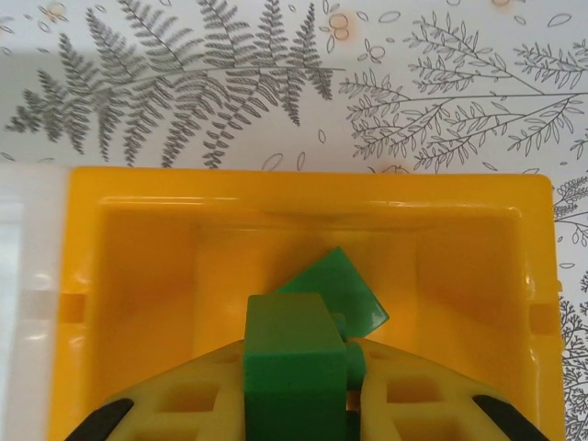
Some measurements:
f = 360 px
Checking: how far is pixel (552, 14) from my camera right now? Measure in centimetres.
17.1 cm

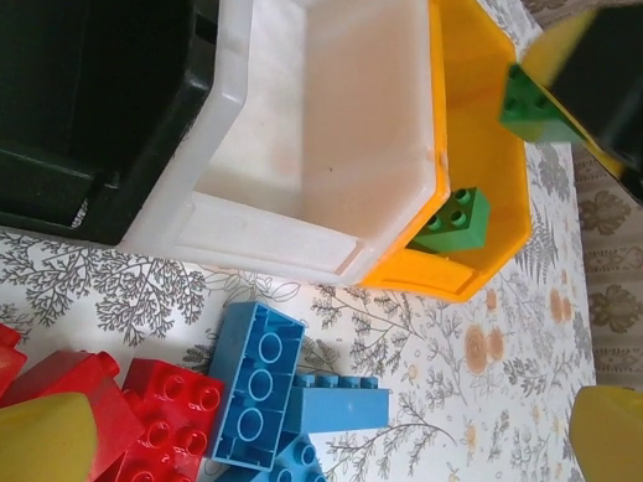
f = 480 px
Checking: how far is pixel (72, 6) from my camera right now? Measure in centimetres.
18.4 cm

